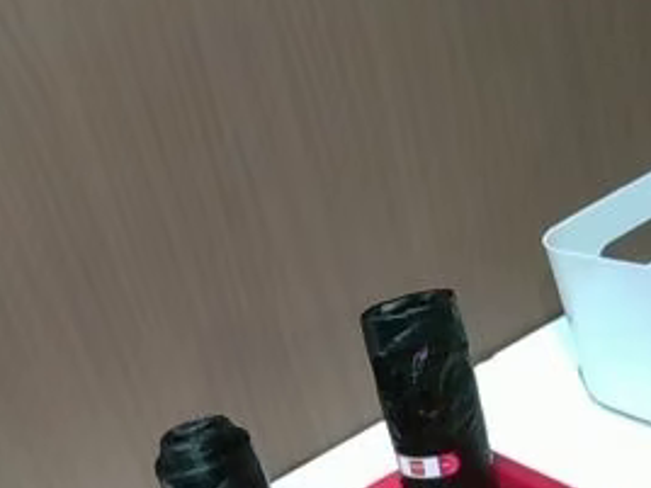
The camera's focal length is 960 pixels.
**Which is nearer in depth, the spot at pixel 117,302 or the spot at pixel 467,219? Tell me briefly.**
Closer: the spot at pixel 117,302

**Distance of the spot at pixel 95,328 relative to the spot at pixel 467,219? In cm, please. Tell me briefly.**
About 28.7 centimeters.

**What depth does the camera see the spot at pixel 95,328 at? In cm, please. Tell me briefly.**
About 56.8 centimeters from the camera.

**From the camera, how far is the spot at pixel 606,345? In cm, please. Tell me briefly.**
The depth is 60.0 centimeters.

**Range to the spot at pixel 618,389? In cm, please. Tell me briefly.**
The depth is 60.8 centimeters.

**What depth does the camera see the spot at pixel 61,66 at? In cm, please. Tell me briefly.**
I'd estimate 53.4 centimeters.

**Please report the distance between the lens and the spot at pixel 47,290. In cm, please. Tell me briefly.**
I'd estimate 54.9 centimeters.

